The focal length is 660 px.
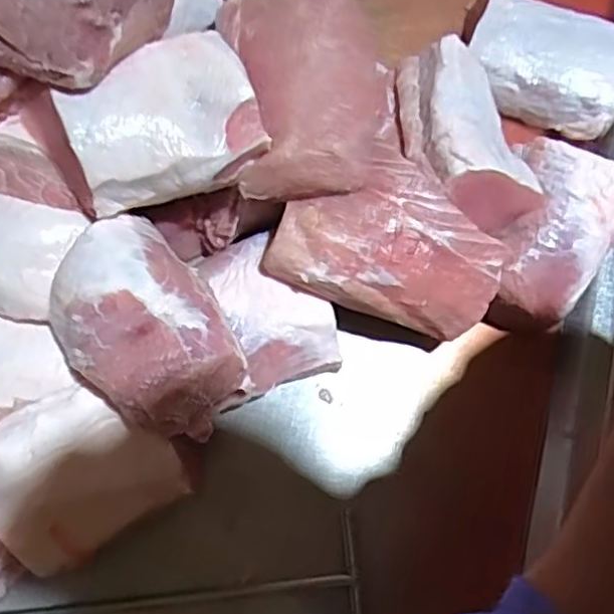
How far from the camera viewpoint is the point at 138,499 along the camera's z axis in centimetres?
51.4

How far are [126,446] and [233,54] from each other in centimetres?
31.4

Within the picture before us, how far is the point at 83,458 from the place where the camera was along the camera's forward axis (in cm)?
49.5

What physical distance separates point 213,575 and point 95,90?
1.297 ft

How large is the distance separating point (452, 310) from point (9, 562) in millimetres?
398

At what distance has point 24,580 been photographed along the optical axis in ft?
1.739

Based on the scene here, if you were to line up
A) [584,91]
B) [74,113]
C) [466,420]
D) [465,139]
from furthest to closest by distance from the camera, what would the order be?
[466,420] → [584,91] → [465,139] → [74,113]

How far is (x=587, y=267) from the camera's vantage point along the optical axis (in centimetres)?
56.5

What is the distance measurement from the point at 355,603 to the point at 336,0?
47.9 cm

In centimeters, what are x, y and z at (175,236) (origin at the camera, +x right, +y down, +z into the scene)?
(-12.0, -6.4, 60.3)

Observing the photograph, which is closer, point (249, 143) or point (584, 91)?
point (249, 143)

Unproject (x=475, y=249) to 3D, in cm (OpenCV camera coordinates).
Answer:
(13.5, -4.6, 52.9)

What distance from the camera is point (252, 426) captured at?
0.578 m

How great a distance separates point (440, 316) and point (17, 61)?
37.4cm

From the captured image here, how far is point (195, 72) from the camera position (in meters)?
0.513

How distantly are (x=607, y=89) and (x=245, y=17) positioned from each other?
0.341 metres

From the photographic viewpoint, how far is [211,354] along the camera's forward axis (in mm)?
483

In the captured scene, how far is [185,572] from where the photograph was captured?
55.0 centimetres

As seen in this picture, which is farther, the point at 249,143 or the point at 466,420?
the point at 466,420

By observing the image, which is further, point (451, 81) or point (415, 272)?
point (451, 81)

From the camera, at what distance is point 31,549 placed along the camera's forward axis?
50.6cm

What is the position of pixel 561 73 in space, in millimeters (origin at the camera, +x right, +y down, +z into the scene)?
(238, -218, 621)

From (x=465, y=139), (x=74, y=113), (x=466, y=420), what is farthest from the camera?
(x=466, y=420)
